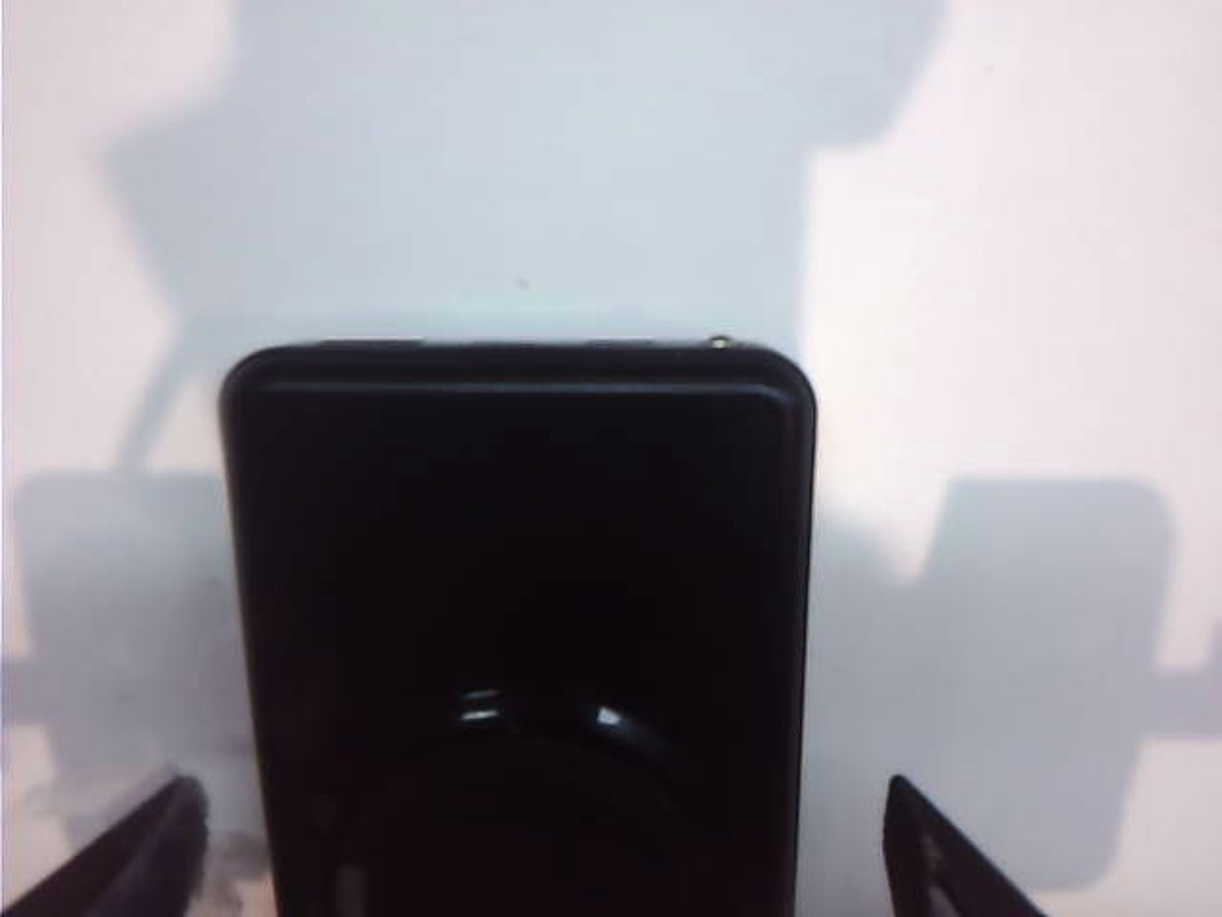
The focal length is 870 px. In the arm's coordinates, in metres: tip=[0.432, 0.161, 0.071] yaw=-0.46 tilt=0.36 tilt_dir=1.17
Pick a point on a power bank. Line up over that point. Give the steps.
Power bank: at (516, 591)
Where the gripper would land: (553, 741)
Gap right in the picture ≈ -0.005 m
Gap up in the picture ≈ 0.019 m
Picture right, in the arm's axes = (cos(yaw), sin(yaw)) = (cos(-0.46), sin(-0.46)) = (0.896, -0.444)
Picture up, in the arm's axes = (-sin(yaw), cos(yaw)) = (0.444, 0.896)
Move = gap right × picture right + gap up × picture up = -0.005 × (0.896, -0.444) + 0.019 × (0.444, 0.896) = (0.004, 0.019) m
New position = tip + move = (0.432, 0.161) + (0.004, 0.019) = (0.436, 0.180) m
Length of the move = √(0.004² + 0.019²) = 0.019 m
Lined up before moving (within 0.02 m)? 0.019 < 0.02, so yes
